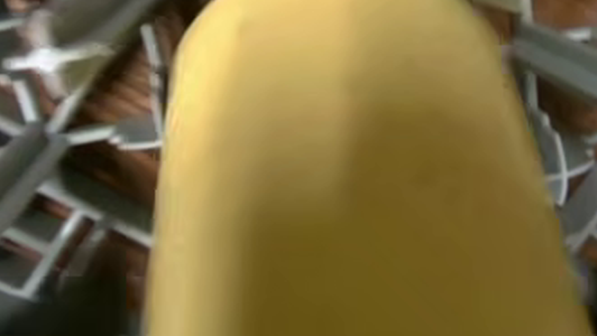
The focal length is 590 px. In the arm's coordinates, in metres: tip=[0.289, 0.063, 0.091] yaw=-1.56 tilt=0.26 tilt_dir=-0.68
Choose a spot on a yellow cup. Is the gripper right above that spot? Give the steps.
Yellow cup: pixel (358, 172)
Where the gripper would land: (305, 116)
Error right in the picture ≈ -0.002 m
Error up in the picture ≈ 0.026 m, ignoring height (the point only appears below the landing spot because of the viewpoint)
Picture right, in the arm's axes = (cos(yaw), sin(yaw)) = (cos(-1.56), sin(-1.56)) = (0.011, -1.000)
Picture up, in the arm's axes = (-sin(yaw), cos(yaw)) = (1.000, 0.011)
Move = error right × picture right + error up × picture up = -0.002 × (0.011, -1.000) + 0.026 × (1.000, 0.011) = (0.026, 0.002) m
Goal = tip + move = (0.289, 0.063) + (0.026, 0.002) = (0.315, 0.065) m
Length of the move = √(0.026² + 0.002²) = 0.026 m
Lined up (within 0.02 m)? 0.026 ≥ 0.02, so no
